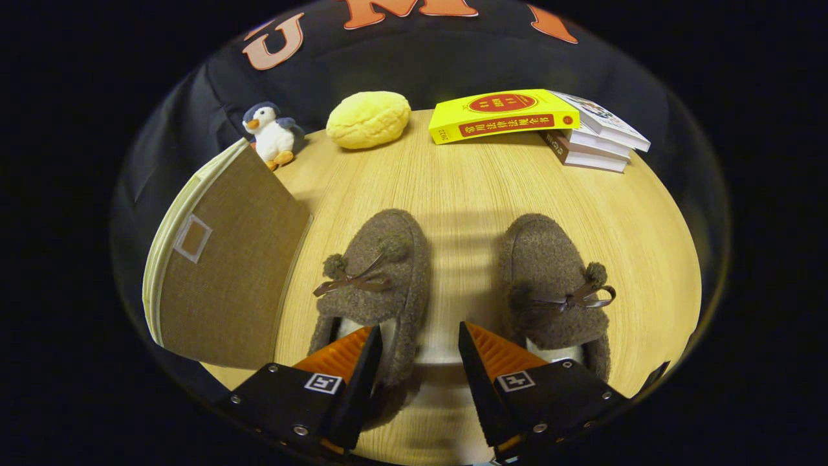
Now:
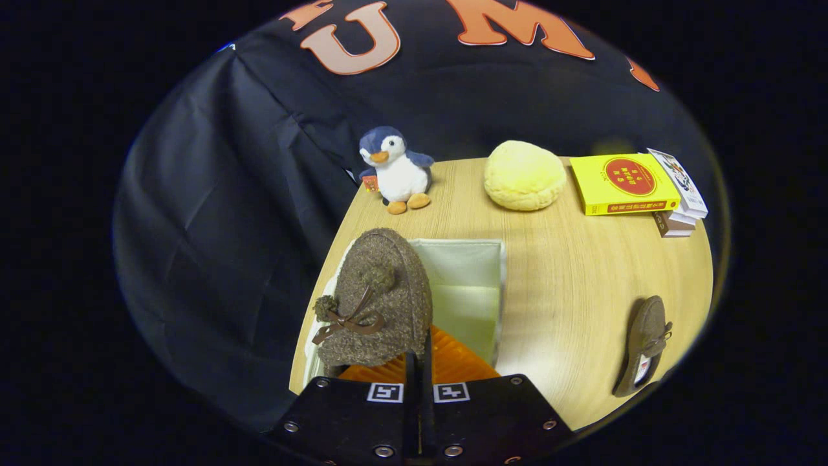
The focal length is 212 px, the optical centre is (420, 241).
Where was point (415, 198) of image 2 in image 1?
[280, 155]
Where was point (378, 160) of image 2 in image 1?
[251, 127]
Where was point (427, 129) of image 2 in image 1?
[319, 103]
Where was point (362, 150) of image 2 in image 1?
[244, 121]
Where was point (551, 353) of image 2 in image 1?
hidden
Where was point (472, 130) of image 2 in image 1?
hidden
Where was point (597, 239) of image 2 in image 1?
[445, 163]
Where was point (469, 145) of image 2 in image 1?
hidden
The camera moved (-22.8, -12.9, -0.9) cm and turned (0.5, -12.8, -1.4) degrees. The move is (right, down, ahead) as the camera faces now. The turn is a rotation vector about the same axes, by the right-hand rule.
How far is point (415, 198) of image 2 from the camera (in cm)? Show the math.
In image 1: (280, 155)
Lens distortion: too large to triangulate
Depth ≈ 47.3 cm
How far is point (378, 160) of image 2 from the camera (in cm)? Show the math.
In image 1: (251, 127)
Lens distortion: too large to triangulate
Depth ≈ 39.1 cm
